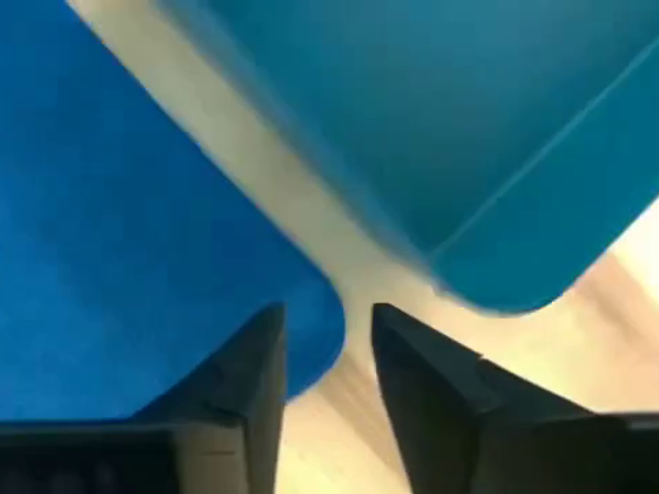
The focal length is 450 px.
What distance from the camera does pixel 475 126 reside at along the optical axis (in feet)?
0.577

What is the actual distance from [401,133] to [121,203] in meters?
0.109

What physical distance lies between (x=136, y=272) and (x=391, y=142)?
0.108 meters

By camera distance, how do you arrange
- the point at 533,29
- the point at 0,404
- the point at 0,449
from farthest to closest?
the point at 533,29
the point at 0,404
the point at 0,449

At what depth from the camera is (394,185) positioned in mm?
172

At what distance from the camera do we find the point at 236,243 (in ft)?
0.542

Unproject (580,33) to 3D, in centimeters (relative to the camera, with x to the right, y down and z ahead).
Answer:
(9.8, -8.4, 18.2)

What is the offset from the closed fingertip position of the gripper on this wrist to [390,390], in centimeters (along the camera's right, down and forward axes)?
(1.0, 1.2, -1.4)

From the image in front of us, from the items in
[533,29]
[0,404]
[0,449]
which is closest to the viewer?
[0,449]

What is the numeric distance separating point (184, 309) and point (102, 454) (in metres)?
0.135

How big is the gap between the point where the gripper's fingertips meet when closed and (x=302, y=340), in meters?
0.061

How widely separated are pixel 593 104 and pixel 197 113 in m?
0.153

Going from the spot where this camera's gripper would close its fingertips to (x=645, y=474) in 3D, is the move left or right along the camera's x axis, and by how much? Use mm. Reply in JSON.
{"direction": "right", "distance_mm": 23}

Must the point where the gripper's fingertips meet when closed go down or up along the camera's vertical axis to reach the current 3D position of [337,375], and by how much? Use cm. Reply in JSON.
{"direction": "down", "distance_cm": 3.0}

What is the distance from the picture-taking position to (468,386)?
68mm

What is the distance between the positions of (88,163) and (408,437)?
0.473 ft

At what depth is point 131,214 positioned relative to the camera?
6.33 inches

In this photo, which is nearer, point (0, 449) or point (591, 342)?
point (0, 449)

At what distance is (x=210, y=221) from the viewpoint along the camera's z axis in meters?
0.164

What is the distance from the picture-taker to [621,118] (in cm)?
16.0

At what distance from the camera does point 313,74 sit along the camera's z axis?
0.558 feet

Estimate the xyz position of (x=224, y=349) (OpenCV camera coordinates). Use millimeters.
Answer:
(-18, 18, 77)

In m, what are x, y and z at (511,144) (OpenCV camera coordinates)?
(0.070, -0.039, 0.177)

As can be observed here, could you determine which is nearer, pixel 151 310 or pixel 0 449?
pixel 0 449

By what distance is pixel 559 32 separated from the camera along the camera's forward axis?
18.1 cm

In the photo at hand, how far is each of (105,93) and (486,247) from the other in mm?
149
